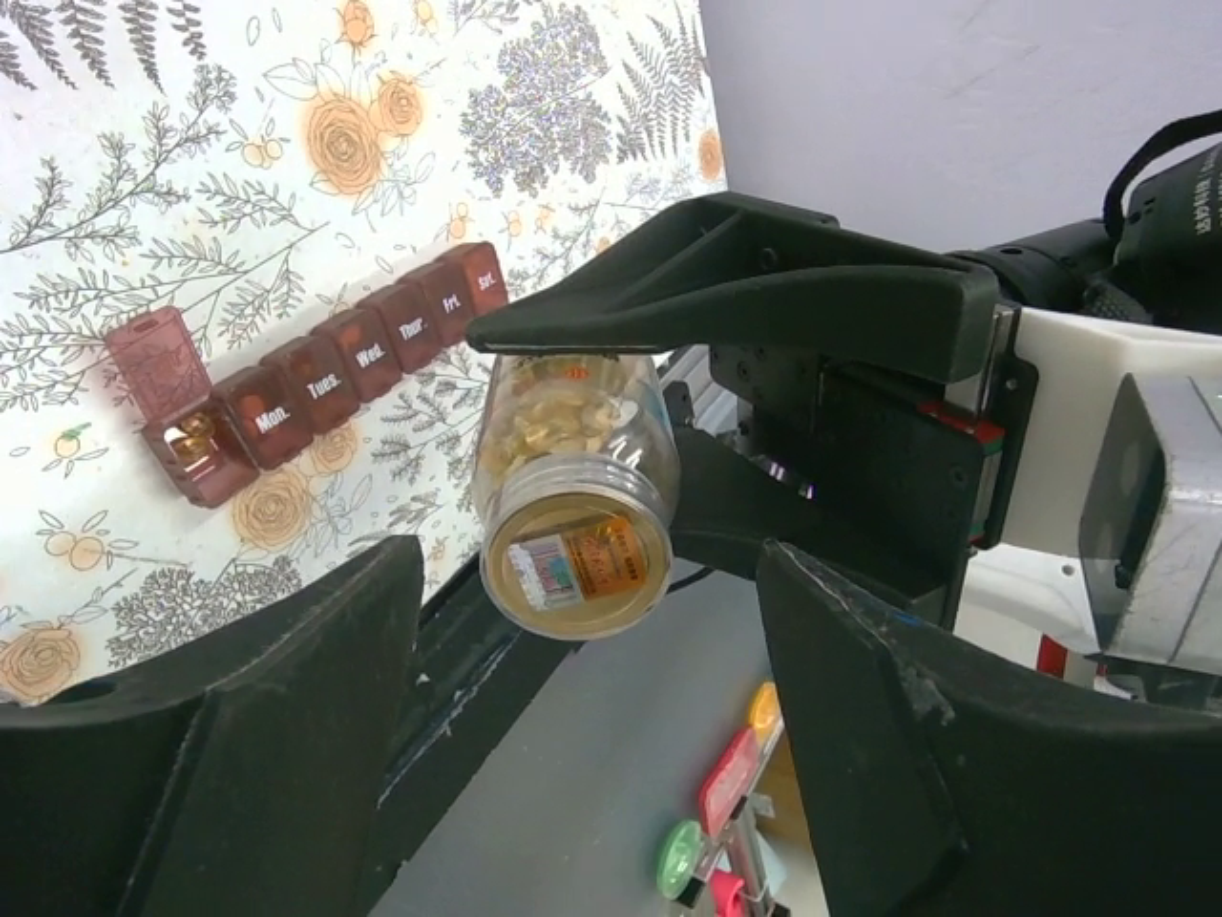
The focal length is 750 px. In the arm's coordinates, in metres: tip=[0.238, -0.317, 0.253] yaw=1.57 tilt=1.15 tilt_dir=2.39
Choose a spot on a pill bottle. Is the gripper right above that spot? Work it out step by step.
Pill bottle: at (575, 488)
Going straight down, the gripper lands at: (587, 555)
Offset right in the picture ≈ -0.004 m
Offset up in the picture ≈ 0.014 m
Picture right, in the arm's axes = (cos(yaw), sin(yaw)) = (cos(1.57), sin(1.57)) = (0.001, 1.000)
Picture up, in the arm's axes = (-sin(yaw), cos(yaw)) = (-1.000, 0.001)
Move = offset right × picture right + offset up × picture up = -0.004 × (0.001, 1.000) + 0.014 × (-1.000, 0.001) = (-0.014, -0.004) m
Goal = tip + move = (0.238, -0.317) + (-0.014, -0.004) = (0.224, -0.321) m
Length of the move = √((-0.014)² + (-0.004)²) = 0.015 m
Lined up (within 0.02 m)? 0.015 < 0.02, so yes
